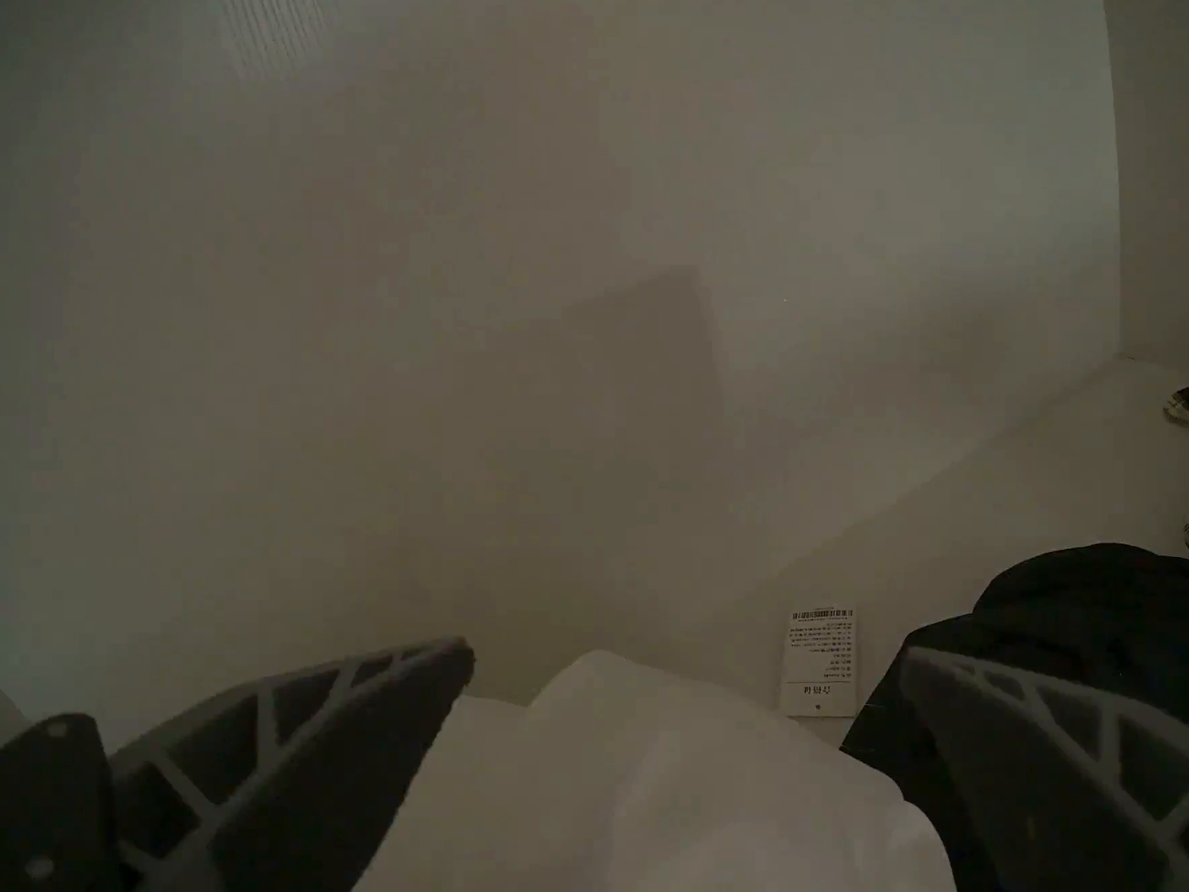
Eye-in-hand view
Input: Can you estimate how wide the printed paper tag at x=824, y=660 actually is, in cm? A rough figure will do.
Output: 5 cm
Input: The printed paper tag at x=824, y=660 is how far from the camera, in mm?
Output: 455 mm
